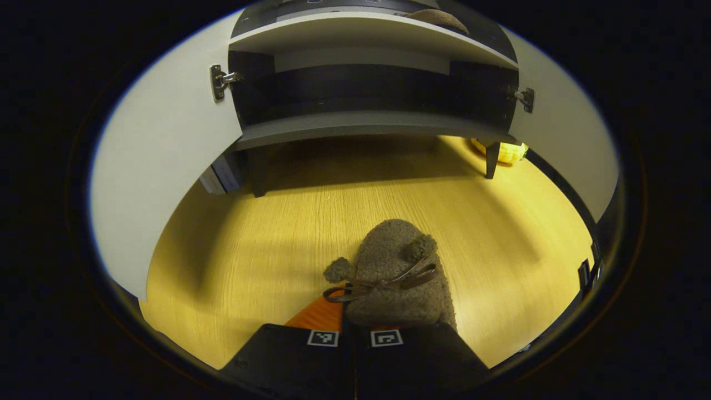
Judging from the image, how far is the slipper located at x=397, y=278 from the cabinet located at x=361, y=125?
[A] 4.1in
[B] 7.6in
[B]
how far is the floor located at x=266, y=221 from the surface at x=482, y=252 in real life
[A] 13.0in
[B] 27.6in
[C] 6.1in
[A]
Could you tell me how far apart the surface at x=454, y=218 and the surface at x=412, y=304 really are?
[A] 14.8in
[B] 7.6in
[B]
